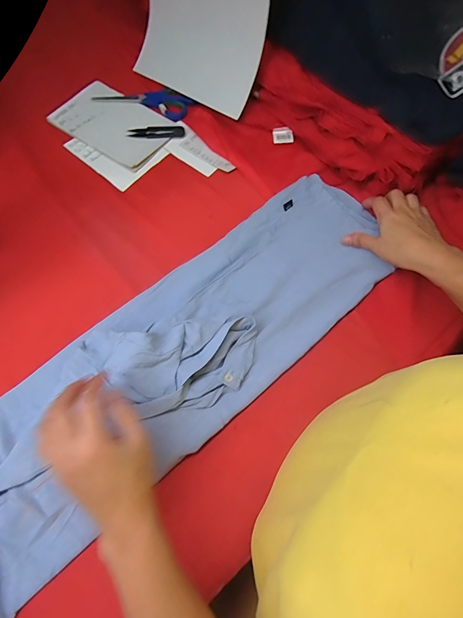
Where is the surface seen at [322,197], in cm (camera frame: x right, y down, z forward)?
(13.8, -16.9, 47.7)

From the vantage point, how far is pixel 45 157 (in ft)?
1.72

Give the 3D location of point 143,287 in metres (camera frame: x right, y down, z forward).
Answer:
(-0.123, -0.030, 0.442)

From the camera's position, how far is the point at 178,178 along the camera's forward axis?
524 mm

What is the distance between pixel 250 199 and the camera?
0.50 m

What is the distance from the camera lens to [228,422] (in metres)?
0.38

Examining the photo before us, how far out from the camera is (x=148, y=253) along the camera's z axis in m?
0.47

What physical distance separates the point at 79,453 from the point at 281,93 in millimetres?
592

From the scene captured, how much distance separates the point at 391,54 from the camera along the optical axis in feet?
1.50

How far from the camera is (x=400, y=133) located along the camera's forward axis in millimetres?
424

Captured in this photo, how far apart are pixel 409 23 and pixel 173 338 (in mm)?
588

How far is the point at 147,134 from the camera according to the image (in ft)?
1.79

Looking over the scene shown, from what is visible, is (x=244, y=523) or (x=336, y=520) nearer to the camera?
(x=336, y=520)

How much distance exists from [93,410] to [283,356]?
23.6 centimetres

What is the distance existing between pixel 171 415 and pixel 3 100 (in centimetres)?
65.3

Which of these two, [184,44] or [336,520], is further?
[184,44]

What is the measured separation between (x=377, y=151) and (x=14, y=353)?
575 mm

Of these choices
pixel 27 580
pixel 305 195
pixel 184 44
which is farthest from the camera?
pixel 184 44

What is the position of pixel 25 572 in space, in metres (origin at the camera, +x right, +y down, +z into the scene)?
(-0.215, 0.276, 0.330)

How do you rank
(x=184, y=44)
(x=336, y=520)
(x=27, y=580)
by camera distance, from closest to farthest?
(x=336, y=520) < (x=27, y=580) < (x=184, y=44)

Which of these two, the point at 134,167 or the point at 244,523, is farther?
the point at 134,167

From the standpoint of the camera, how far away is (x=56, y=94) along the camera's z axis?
583mm

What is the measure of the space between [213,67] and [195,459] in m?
0.63
